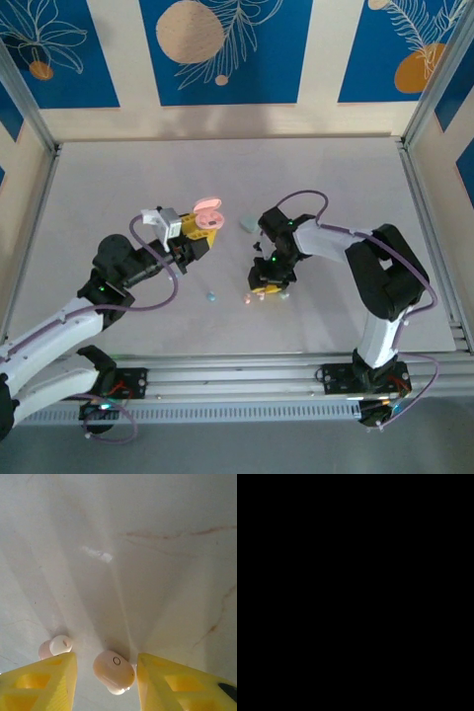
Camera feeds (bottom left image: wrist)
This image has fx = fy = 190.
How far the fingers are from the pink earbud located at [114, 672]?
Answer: 0.3 inches
